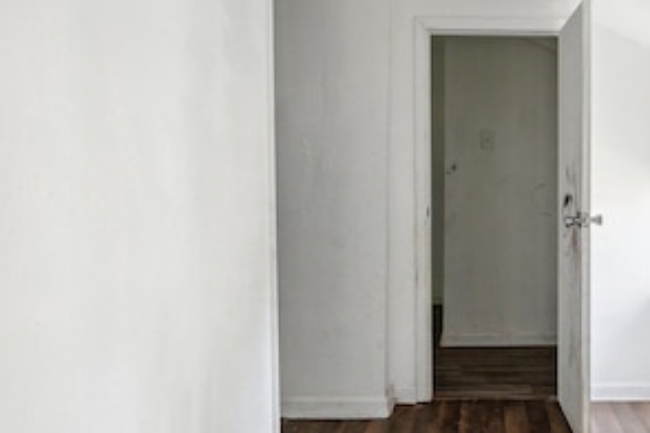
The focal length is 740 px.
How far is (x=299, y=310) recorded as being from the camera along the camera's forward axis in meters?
3.66

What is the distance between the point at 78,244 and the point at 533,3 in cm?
273

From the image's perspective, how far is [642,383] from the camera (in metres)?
3.52

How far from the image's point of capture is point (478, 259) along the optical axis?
4926 mm

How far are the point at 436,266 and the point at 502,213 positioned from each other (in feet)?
4.77

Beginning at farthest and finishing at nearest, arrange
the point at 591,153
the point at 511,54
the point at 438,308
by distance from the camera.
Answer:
the point at 438,308
the point at 511,54
the point at 591,153

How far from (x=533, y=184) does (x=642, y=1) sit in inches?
83.0

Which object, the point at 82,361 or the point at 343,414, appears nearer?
the point at 82,361

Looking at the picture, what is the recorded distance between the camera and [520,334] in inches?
191

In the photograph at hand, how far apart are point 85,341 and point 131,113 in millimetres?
470

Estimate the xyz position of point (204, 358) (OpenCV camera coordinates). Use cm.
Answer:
(-30, 37, 207)

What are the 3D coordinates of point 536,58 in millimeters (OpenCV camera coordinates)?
(1397, -1050, 4717)

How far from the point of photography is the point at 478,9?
3.51m

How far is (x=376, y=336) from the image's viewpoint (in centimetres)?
359

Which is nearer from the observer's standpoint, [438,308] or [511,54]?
[511,54]

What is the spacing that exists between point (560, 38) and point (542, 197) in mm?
1630

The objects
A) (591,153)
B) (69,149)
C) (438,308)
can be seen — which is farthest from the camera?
(438,308)

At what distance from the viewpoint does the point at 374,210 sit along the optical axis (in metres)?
3.57

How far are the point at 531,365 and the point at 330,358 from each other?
1393mm

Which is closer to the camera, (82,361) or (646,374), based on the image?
(82,361)

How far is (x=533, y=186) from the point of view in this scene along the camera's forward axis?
15.9 ft

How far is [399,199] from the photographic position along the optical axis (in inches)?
141

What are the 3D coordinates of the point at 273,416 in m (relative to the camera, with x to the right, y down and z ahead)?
(-0.16, 0.69, 2.70)
